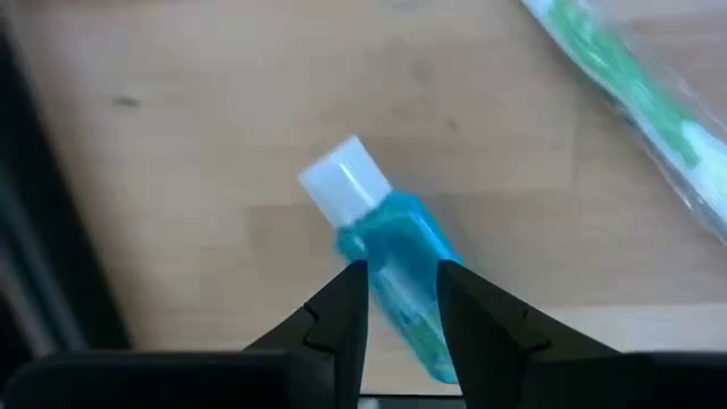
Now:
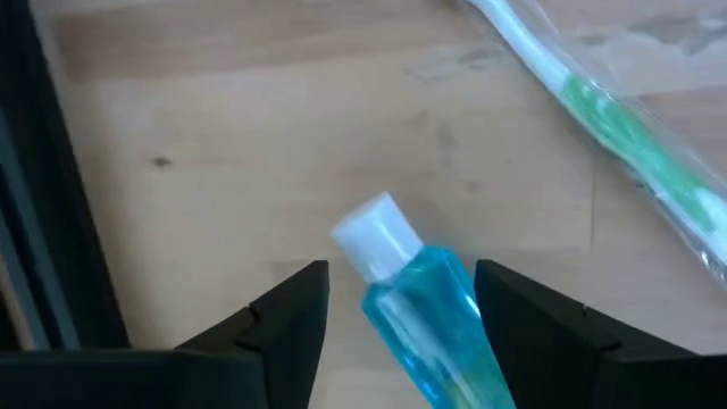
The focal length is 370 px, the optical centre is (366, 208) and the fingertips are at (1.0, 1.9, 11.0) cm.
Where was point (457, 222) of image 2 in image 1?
[432, 163]
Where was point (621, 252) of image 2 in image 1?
[604, 191]
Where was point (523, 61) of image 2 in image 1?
out of view
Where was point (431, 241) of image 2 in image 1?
[401, 184]
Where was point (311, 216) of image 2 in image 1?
[280, 160]
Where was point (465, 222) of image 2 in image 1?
[440, 163]
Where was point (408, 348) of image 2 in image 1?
[381, 289]
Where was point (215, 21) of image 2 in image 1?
out of view
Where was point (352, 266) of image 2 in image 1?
[320, 210]
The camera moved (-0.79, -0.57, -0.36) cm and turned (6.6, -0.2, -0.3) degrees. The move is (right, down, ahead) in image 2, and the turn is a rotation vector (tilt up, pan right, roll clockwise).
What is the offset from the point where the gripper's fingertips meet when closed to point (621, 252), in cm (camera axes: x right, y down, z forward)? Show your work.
In image 1: (604, 191)
Lens distortion: small, but the point shifts too little to triangulate reliably
Depth ≈ 11.9 cm
Right of the camera = (x - centre x) * depth / focal length = (621 - 366) * 11.9 / 370 = 8.2 cm
Down from the camera = (y - centre y) * depth / focal length = (252 - 208) * 11.9 / 370 = 1.4 cm
Offset = (right, down, depth) - fingertips = (8.2, 1.4, 11.9) - (1.0, 1.9, 11.0) = (7.2, -0.5, 0.9) cm
Between the fingers? no
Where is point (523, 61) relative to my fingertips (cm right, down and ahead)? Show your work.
In image 1: out of view, so can't triangulate
Depth ≈ 10.9 cm
Right of the camera = (x - centre x) * depth / focal length = (523 - 366) * 10.9 / 370 = 4.6 cm
Down from the camera = (y - centre y) * depth / focal length = (61 - 208) * 10.9 / 370 = -4.3 cm
Offset = (right, down, depth) - fingertips = (4.6, -4.3, 10.9) - (1.0, 1.9, 11.0) = (3.6, -6.2, -0.1) cm
Between the fingers? no
